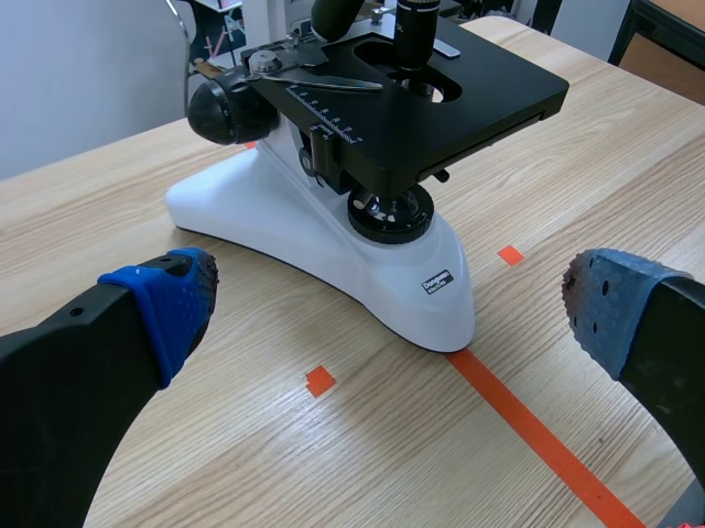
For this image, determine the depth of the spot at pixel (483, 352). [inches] 13.5 inches
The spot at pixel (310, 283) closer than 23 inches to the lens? yes
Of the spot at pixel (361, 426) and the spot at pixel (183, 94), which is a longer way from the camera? the spot at pixel (183, 94)
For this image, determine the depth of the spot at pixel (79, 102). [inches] 48.4 inches
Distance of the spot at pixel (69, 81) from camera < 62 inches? yes
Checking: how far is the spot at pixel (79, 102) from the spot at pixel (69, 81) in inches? 2.3 inches
